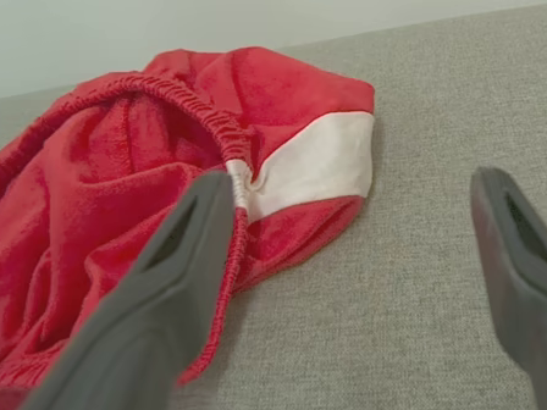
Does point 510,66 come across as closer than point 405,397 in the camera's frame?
No

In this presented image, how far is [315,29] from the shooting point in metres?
0.64

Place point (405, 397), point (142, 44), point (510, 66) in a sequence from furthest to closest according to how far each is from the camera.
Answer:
point (142, 44)
point (510, 66)
point (405, 397)

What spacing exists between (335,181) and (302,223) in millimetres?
22

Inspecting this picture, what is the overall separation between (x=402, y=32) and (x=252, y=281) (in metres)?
0.27

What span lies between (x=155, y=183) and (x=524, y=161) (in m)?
0.15

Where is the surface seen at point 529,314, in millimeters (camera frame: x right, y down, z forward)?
(35, 15, 79)

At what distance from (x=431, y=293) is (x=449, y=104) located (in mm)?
131

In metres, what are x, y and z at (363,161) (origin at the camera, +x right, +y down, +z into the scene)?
(0.039, -0.019, 0.256)

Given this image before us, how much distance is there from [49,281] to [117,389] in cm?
16.9

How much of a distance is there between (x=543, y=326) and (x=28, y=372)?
17.9cm

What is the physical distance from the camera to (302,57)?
1.435ft

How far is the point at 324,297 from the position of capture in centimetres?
23.2

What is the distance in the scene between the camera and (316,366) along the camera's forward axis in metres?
0.21

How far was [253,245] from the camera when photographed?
9.56 inches

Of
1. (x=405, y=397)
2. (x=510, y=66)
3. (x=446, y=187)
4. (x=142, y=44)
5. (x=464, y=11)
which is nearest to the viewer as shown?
(x=405, y=397)

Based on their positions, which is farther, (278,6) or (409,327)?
(278,6)

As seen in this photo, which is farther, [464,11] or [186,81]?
[464,11]

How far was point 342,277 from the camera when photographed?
0.776 ft

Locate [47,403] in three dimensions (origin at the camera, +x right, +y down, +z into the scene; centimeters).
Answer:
(-2.5, 2.2, 7.3)

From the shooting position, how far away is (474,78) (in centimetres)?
32.5

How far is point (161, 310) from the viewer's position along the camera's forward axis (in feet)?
0.28

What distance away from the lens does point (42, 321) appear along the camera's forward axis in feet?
0.74
